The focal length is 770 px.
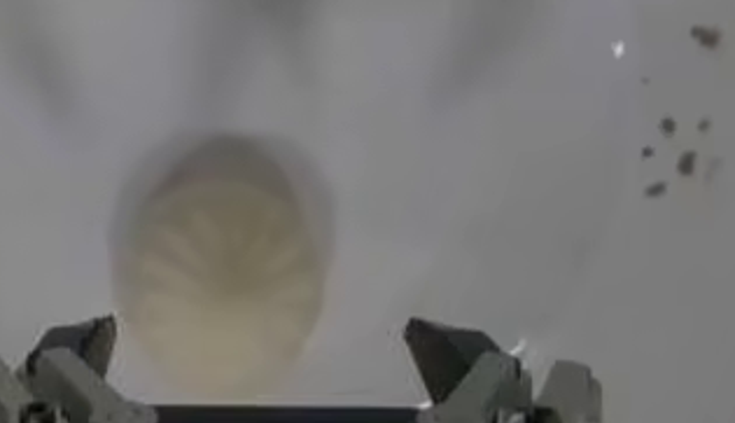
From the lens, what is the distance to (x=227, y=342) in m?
0.268

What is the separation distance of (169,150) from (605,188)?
0.185 metres

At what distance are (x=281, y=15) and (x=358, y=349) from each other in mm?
143

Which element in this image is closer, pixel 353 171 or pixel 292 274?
pixel 292 274

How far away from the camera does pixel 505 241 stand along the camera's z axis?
0.340m

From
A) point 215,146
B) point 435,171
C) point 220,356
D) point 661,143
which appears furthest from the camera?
point 661,143

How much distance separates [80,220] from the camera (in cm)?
28.4

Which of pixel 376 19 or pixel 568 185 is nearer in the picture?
pixel 376 19

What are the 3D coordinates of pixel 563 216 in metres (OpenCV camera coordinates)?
(0.080, 0.001, 0.344)

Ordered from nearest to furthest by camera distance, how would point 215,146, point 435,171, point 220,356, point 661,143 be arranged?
1. point 220,356
2. point 215,146
3. point 435,171
4. point 661,143

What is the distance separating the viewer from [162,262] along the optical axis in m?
0.259

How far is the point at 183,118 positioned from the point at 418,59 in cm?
9.9

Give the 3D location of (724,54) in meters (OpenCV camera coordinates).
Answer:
(0.155, -0.070, 0.366)

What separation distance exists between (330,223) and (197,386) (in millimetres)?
86

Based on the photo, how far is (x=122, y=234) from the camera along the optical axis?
29.1 centimetres

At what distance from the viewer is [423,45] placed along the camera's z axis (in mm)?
317

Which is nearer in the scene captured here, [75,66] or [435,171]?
[75,66]

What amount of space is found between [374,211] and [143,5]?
125 mm

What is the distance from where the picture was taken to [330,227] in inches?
12.58

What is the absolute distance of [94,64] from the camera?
0.275m

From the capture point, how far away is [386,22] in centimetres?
31.0

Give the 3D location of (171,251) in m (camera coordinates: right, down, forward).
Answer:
(-0.068, 0.014, 0.259)

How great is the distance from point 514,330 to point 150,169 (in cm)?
16.8
